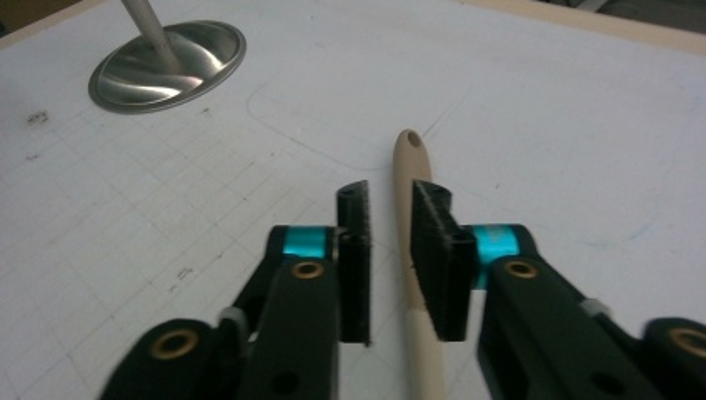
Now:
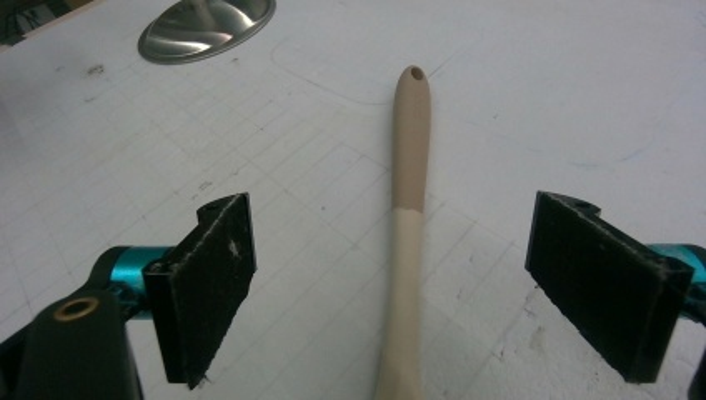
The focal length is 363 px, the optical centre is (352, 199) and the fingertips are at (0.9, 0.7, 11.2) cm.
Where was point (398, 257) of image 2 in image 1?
[417, 364]
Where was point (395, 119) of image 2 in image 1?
[395, 190]
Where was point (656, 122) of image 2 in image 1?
[656, 194]
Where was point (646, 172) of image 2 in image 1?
[656, 252]
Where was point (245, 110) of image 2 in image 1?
[224, 175]
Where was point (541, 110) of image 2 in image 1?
[544, 179]
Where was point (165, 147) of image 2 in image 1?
[132, 221]
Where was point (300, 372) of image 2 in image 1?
out of view
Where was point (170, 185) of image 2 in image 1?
[142, 273]
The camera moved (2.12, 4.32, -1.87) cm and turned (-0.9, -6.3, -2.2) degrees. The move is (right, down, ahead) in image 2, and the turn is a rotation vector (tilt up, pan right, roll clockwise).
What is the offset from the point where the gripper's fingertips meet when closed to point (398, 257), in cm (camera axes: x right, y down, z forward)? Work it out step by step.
In image 1: (417, 364)
Lens distortion: small
Corrected for the turn = (417, 364) rotated by (0.9, 6.3, 2.2) degrees = (452, 364)
Shift in y = 364 − 257 = 107 px
Pixels from centre = 364 − 199 = 165 px
Depth = (focal length × move down − pixels from centre × move ahead) / shift = (363 × 4.32 − 165 × (-1.87)) / 107 = (1568.16 − (-308.55)) / 107 = 1876.71 / 107 = 17.5 cm
Right of the camera = (x − centre x) × depth / focal length = (398 − 352) × 17.5 / 363 = 2.2 cm
Down from the camera = (y − centre y) × depth / focal length = (257 − 199) × 17.5 / 363 = 2.8 cm
From the fingertips = (right, down, depth) − fingertips = (2.2, 2.8, 17.5) − (0.9, 0.7, 11.2) = (1.3, 2.1, 6.3) cm
Would closing now pinch that exact spot? no
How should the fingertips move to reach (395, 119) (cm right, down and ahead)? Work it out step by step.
In image 1: (395, 190)
Lens distortion: small
Corrected for the turn = (395, 190) rotated by (0.9, 6.3, 2.2) degrees = (437, 187)
Shift in y = 187 − 119 = 68 px
Pixels from centre = 187 − 199 = -12 px
Depth = (focal length × move down − pixels from centre × move ahead) / shift = (363 × 4.32 − (-12) × (-1.87)) / 68 = (1568.16 − 22.44) / 68 = 1545.72 / 68 = 22.7 cm
Right of the camera = (x − centre x) × depth / focal length = (395 − 352) × 22.7 / 363 = 2.7 cm
Down from the camera = (y − centre y) × depth / focal length = (119 − 199) × 22.7 / 363 = -5.0 cm
From the fingertips = (right, down, depth) − fingertips = (2.7, -5.0, 22.7) − (0.9, 0.7, 11.2) = (1.8, -5.7, 11.5) cm
Would closing now pinch that exact spot? no
